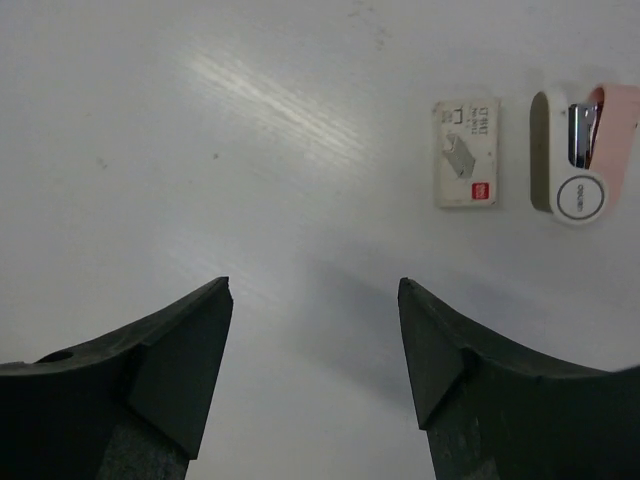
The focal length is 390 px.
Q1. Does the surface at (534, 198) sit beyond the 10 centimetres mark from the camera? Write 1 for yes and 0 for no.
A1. 1

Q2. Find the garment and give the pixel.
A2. I don't see any garment in this image.

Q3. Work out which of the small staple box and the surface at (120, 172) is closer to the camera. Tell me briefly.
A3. Looks like the small staple box.

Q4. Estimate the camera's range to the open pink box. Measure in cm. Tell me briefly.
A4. The camera can't see the open pink box from here.

